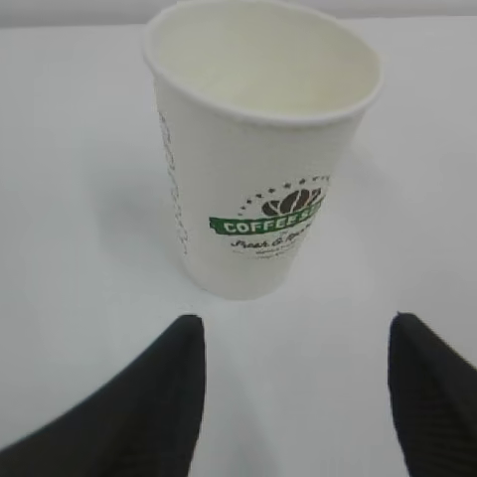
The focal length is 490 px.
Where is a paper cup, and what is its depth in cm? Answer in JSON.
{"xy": [258, 150], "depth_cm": 15.8}
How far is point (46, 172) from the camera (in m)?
0.282
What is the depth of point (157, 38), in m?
0.175
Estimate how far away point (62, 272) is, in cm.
23.6
